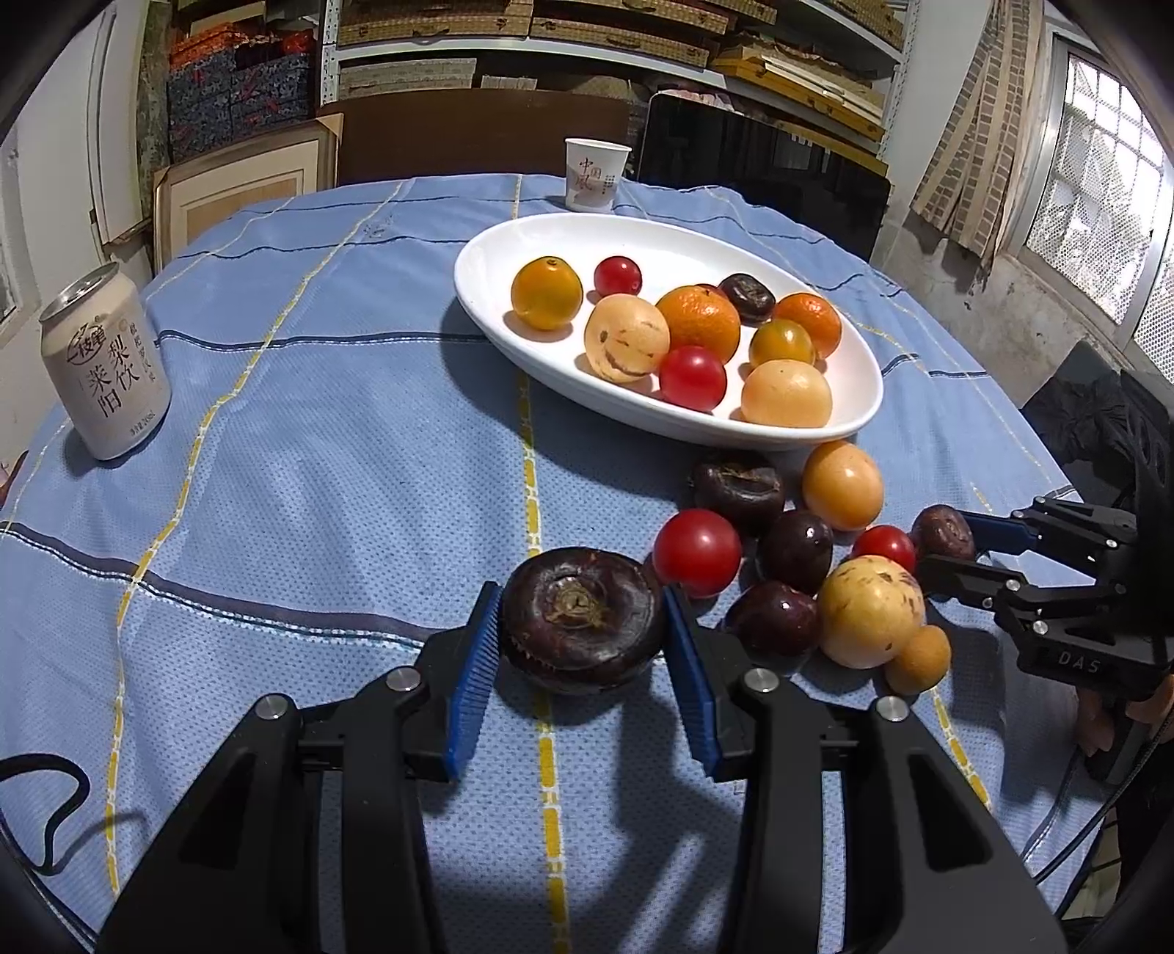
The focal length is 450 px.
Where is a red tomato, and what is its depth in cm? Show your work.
Position in the image: (698, 548)
Endpoints: (659, 531), (737, 573)
Span in the image = √((737 - 659)² + (573 - 531)²) = 89 px
Actual span ≈ 2.9 cm
Distance from the camera = focal length · actual span / span in the image = 450 · 2.9 / 89 = 14.7 cm
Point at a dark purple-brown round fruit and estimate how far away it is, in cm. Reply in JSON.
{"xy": [580, 624], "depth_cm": 10.4}
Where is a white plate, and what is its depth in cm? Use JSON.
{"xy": [674, 256], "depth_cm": 31.7}
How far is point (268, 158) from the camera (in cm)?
76.3
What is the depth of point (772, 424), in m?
0.178
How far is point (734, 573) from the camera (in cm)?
13.7
